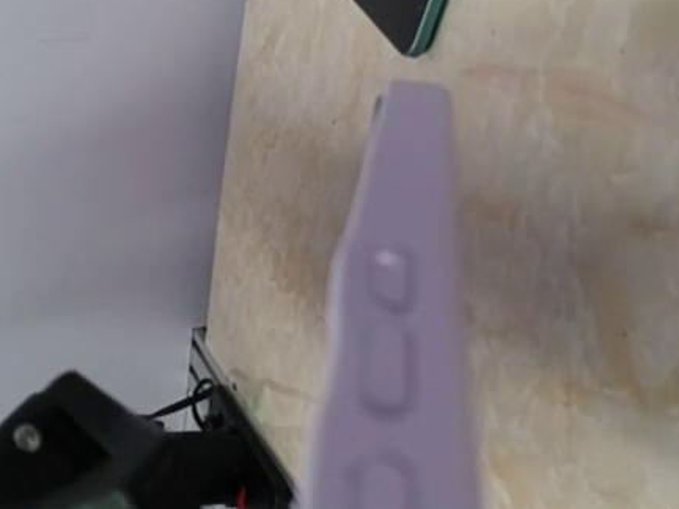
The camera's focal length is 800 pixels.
[request] Say the depth of the spot at pixel (414,36). [cm]
[reply] Approximately 40.7 centimetres.
[request] Measure the spot at pixel (209,234) to the spot at pixel (467,299), straight line. [cm]
[reply] Approximately 50.6 centimetres.
[request] Report the depth value at the spot at pixel (22,225). [cm]
[reply] Approximately 76.8 centimetres.
[request] How far away from the viewer does the spot at pixel (299,161) sit (cm)?
[reply] Approximately 58.6 centimetres.
[request] From the camera's point of view, is the spot at pixel (209,234) more than 64 centimetres away?
[reply] Yes.
[request] Which is the closer of the two, the spot at pixel (467,299) or the spot at pixel (422,168)?
[reply] The spot at pixel (422,168).
[request] How much is the distance from the spot at pixel (422,168) to the spot at pixel (140,151) (cm)?
[reply] Approximately 71.9 centimetres.
[request] Estimate how far from the lens the spot at pixel (140,151) is. [cm]
[reply] Approximately 78.7 centimetres.
